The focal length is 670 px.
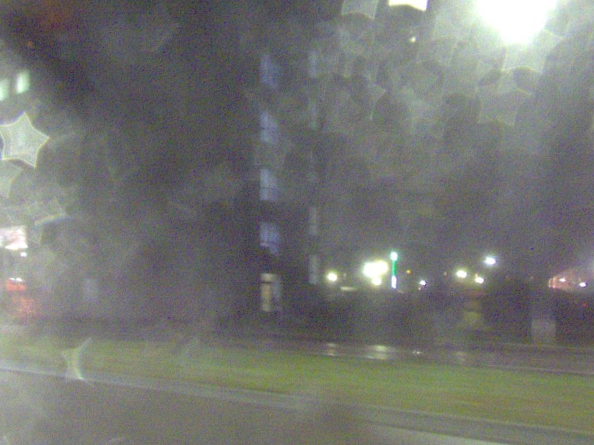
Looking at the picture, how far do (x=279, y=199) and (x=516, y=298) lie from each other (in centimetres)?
1900

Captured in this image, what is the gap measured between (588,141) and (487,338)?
7.64 metres

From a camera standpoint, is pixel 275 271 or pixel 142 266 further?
pixel 275 271

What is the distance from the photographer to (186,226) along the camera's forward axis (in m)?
42.2

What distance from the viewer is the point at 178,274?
41.4 meters

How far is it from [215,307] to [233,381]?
1390 inches

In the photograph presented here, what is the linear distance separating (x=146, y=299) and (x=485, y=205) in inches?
1000

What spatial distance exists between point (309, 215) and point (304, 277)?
490cm

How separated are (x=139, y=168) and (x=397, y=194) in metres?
24.1

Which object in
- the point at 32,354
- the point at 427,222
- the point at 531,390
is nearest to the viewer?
the point at 531,390

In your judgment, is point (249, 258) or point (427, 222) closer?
point (427, 222)

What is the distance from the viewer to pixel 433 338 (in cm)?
2340

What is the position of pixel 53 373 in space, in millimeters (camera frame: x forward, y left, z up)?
(10678, 4112, -2453)

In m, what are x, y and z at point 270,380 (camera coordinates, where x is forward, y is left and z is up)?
(9.24, 0.39, -2.17)

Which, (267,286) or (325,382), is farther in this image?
(267,286)

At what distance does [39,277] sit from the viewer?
161 ft

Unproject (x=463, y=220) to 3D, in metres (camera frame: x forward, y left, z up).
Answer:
(23.80, -5.66, 0.05)

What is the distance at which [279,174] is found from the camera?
51.2m

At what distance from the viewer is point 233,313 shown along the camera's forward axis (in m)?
45.4

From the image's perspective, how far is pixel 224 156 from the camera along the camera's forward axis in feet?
151

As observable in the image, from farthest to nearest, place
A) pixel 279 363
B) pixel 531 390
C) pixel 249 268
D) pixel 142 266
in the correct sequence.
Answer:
pixel 249 268 > pixel 142 266 > pixel 279 363 > pixel 531 390

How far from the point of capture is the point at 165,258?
41159 millimetres

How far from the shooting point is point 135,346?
15060 millimetres
